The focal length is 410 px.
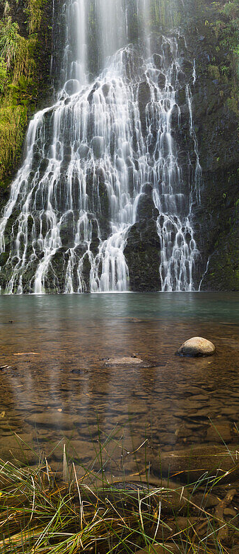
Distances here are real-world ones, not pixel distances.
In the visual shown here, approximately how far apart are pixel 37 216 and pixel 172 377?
14783 millimetres

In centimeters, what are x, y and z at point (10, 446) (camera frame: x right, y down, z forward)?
(-57, 90, 209)

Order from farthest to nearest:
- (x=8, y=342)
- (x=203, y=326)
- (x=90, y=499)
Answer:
(x=203, y=326) > (x=8, y=342) > (x=90, y=499)

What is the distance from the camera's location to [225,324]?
7.12 meters

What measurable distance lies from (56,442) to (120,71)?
2237 cm

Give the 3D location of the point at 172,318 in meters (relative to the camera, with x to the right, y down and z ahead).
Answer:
(1.02, 0.82, 7.96)

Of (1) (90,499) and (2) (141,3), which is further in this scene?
(2) (141,3)

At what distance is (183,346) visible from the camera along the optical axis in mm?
4804

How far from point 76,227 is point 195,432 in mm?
15311

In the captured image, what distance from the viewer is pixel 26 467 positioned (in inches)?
70.9

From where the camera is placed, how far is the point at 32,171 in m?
18.7

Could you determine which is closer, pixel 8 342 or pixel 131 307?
pixel 8 342

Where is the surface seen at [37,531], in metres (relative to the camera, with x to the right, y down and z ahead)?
(-0.28, 0.85, 1.31)

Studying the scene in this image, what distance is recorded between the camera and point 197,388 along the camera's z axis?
3269mm

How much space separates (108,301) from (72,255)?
5.03m

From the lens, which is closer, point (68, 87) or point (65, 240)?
point (65, 240)

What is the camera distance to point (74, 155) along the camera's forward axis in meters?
18.9

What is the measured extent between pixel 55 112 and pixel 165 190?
6.55 meters

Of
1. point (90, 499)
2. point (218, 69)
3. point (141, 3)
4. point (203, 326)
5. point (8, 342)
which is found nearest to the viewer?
point (90, 499)

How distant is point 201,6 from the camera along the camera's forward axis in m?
23.1

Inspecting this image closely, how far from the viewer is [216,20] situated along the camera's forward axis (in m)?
22.0

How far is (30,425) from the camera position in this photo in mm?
2443

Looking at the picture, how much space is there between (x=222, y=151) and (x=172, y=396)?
1732cm
